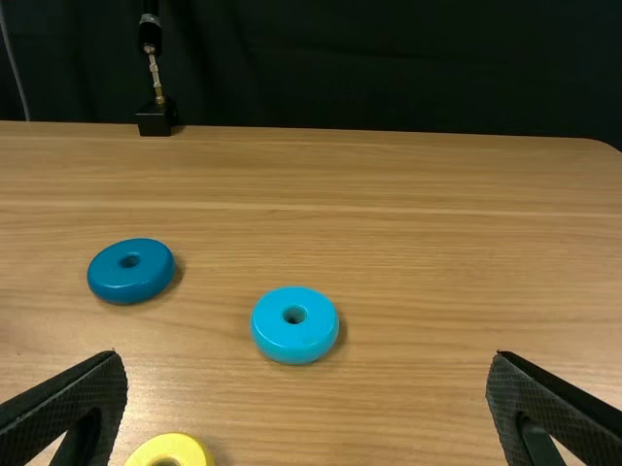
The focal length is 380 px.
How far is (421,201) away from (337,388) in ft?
0.85

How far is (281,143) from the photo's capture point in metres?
0.55

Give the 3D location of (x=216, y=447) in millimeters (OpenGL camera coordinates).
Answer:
(-51, -122, -214)

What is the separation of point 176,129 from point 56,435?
576 mm

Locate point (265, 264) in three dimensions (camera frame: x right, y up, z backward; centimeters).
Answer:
(-3.5, -2.7, -34.0)

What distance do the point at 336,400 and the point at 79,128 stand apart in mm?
575

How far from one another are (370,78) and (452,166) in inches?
9.59

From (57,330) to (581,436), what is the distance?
12.45 inches

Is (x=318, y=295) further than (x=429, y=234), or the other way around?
(x=429, y=234)

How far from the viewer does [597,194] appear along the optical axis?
45.5cm

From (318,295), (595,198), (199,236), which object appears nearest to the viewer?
(318,295)

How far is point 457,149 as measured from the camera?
550mm

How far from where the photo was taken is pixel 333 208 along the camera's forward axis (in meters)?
0.42

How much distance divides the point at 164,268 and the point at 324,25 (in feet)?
1.64

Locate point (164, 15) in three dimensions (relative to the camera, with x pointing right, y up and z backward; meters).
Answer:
(-0.235, 0.370, -0.627)

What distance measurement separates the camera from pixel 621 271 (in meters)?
0.34

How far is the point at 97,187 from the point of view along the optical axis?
0.44 meters

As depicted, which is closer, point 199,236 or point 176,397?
point 176,397

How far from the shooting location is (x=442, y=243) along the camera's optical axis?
37.1 cm

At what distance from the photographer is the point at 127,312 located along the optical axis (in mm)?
292

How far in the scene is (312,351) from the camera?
0.819ft

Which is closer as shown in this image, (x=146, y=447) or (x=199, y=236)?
(x=146, y=447)

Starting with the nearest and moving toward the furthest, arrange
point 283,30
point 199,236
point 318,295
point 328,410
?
point 328,410, point 318,295, point 199,236, point 283,30
